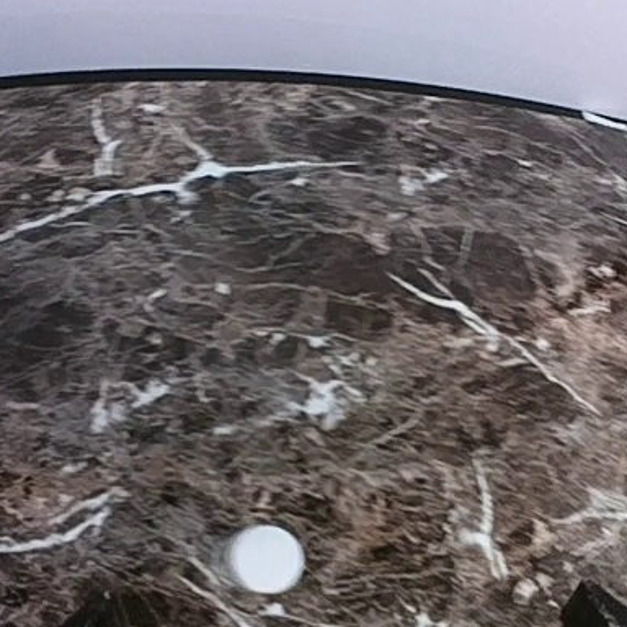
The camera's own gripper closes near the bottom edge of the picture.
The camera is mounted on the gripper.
### To grab the small round white cap at pixel [263, 557], do I steer left or right?
[A] left
[B] right
A

### How far is it, along the gripper's heading, from the fingertips to the small round white cap at pixel [263, 557]?
[A] 10.5 centimetres
[B] 6.6 centimetres
B

